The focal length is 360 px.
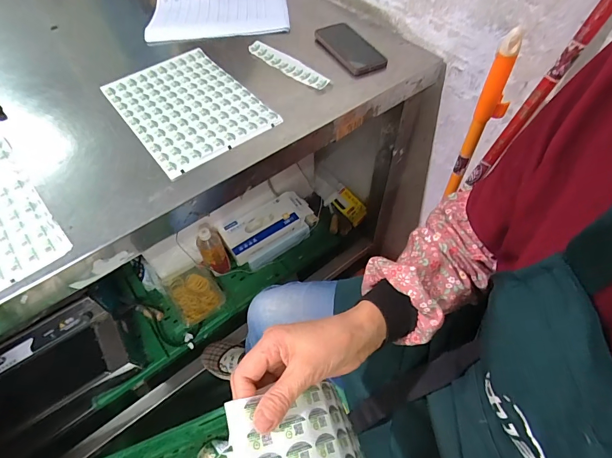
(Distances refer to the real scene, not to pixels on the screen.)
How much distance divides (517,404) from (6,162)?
707 millimetres

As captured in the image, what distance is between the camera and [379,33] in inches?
28.67

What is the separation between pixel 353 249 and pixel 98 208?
78.6 centimetres

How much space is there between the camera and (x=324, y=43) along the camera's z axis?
0.699 meters

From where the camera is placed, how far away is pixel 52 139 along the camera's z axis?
0.565 metres

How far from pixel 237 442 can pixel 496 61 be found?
20.61 inches

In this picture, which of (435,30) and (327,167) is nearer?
(435,30)

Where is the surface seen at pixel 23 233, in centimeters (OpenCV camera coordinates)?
(-36.3, 0.6, 45.9)

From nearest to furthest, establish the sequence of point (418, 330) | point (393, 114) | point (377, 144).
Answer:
point (418, 330) < point (393, 114) < point (377, 144)

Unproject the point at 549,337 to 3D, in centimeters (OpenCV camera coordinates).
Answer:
(17.3, 7.7, 25.4)

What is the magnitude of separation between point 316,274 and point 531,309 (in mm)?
893

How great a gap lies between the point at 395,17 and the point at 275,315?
627 mm

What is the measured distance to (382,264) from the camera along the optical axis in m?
0.363

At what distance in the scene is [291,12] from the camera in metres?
0.815

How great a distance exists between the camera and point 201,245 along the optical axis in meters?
0.958

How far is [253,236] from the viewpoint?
1011 mm

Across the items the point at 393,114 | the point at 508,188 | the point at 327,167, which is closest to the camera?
the point at 508,188

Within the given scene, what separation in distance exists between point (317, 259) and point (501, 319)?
33.12 inches

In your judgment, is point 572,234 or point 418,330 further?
point 418,330

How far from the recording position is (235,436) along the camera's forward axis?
0.887 feet

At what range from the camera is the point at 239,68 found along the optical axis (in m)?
0.664

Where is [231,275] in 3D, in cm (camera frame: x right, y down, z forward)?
(-22.0, 13.8, 105.7)

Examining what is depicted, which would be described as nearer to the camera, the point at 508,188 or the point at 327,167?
the point at 508,188
